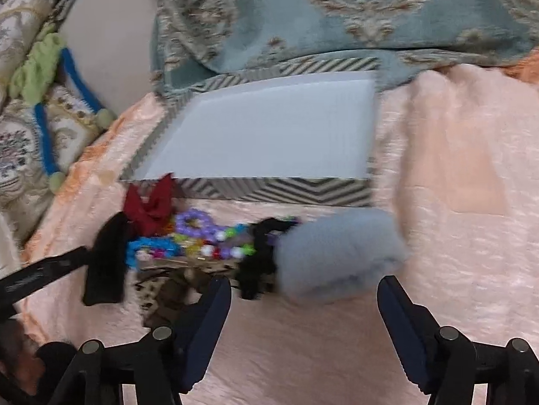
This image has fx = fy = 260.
Report the point-to-point distance between the pale blue scrunchie located at column 335, row 257 and the red bow located at column 150, row 216. In millimeters, please. Answer in JSON.
=> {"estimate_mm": 199}
how wide the pale blue scrunchie located at column 335, row 257 is (millimeters)? Answer in JSON.
=> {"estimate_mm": 78}
Looking at this photo, what's the depth of the pale blue scrunchie located at column 335, row 257 (millimeters)? Answer in JSON.
=> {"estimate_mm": 150}
